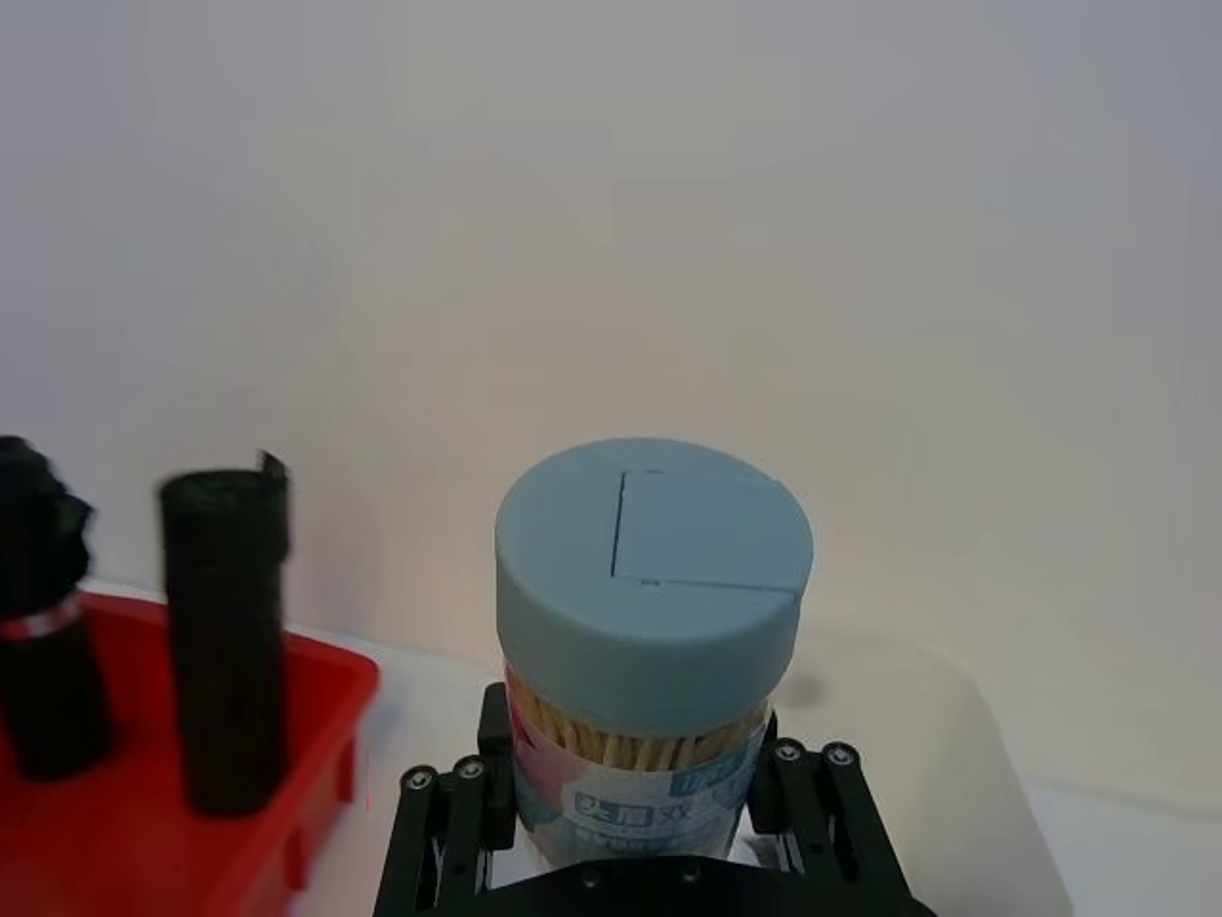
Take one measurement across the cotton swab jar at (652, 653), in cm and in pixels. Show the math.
True size ≈ 3.8 cm
Opposite edges: (505, 653), (791, 653)
Size in the image = 791 − 505 = 286 px
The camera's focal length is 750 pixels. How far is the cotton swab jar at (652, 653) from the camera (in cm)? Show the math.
Distance from the camera = focal length × true size ÷ size in the image = 750 × 3.8 ÷ 286 = 10.0 cm
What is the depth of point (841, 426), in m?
0.371
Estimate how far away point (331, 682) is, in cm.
34.5
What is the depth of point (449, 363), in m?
0.385
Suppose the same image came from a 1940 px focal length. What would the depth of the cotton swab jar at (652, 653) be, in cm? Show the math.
Distance from the camera = focal length × true size ÷ size in the image = 1940 × 3.8 ÷ 286 = 25.8 cm
